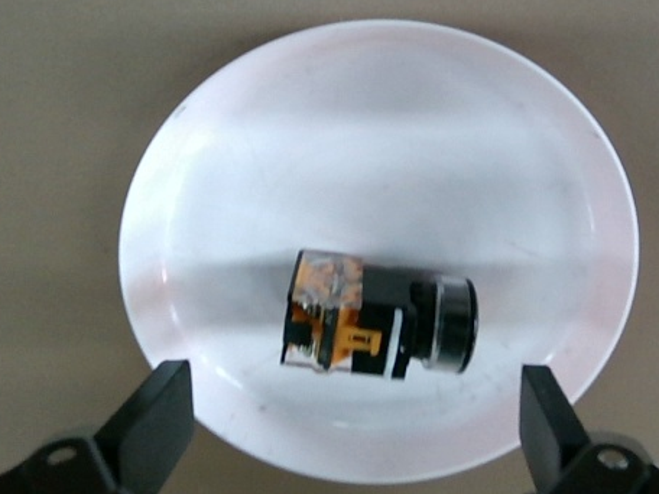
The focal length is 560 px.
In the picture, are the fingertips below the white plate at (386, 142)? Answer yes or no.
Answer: Yes
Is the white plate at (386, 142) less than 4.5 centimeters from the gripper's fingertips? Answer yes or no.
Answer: No
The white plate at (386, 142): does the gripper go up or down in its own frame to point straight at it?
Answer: Up
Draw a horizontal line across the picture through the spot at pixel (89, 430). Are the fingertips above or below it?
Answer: Above
